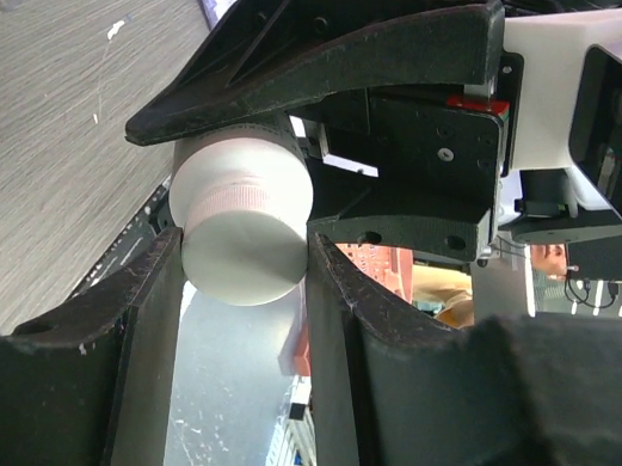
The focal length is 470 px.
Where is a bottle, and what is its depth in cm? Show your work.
Pixel: (240, 185)
Edge pixels: (226, 128), (264, 302)
Apparent size = sqrt((264 - 226)^2 + (302 - 128)^2) = 178 px
True size: about 5.7 cm
Depth = focal length * true size / apparent size = 470 * 5.7 / 178 = 15.1 cm
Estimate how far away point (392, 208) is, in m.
0.18
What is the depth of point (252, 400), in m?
0.64
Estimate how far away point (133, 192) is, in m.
0.43
